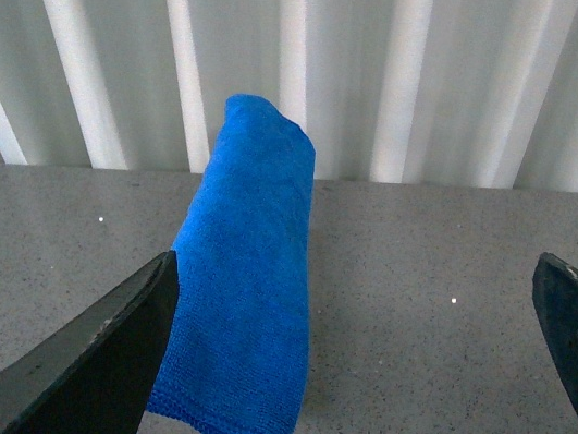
How far laterally do the gripper fingers have to travel to be aligned with the towel at (x=233, y=369)? I need it in m.
=> The horizontal offset in the image from the tool tip to the towel at (x=233, y=369) is 0.053 metres to the left.
Looking through the wrist camera, do I go up or down to face the towel at (x=233, y=369) head-on?
=> Pointing the TCP at the towel at (x=233, y=369) means moving it in the image down.
How far should I advance the hand so its fingertips are level with the towel at (x=233, y=369)? I need it in m.
=> The towel at (x=233, y=369) lies ahead of the gripper tips, along the gripper axis, by 0.081 metres.
